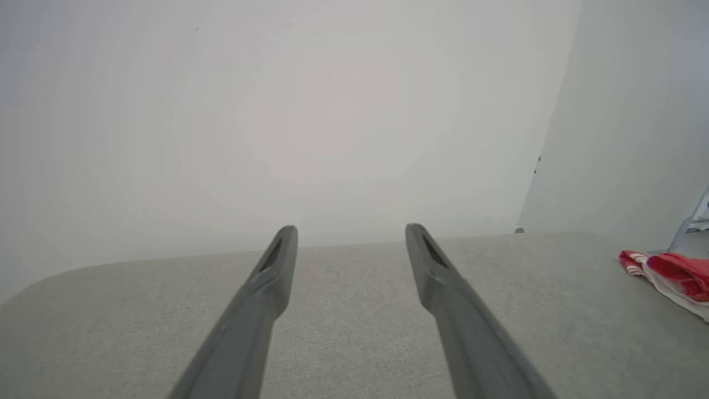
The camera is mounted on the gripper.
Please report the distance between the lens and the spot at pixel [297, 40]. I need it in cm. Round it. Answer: That's 48 cm.
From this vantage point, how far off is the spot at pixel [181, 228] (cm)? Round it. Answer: Somewhere near 54 cm.
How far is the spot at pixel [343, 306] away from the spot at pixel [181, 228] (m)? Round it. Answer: Straight line: 0.40 m.
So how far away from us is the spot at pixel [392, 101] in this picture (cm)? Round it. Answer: It's roughly 56 cm from the lens.
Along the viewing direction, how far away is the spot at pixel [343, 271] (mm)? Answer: Around 388 mm.
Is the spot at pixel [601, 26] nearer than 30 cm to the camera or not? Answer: no
